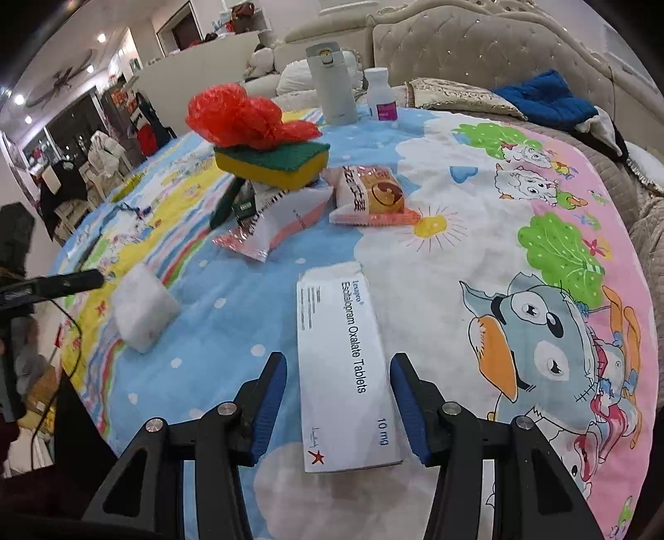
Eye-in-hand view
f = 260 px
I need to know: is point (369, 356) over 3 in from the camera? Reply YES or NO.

YES.

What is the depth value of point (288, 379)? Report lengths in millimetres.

140 mm.

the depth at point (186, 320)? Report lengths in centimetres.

18.4 cm.

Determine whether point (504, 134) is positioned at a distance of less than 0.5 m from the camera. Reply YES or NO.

YES.

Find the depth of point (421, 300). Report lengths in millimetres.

158 mm.

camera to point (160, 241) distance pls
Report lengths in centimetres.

27.8 cm.

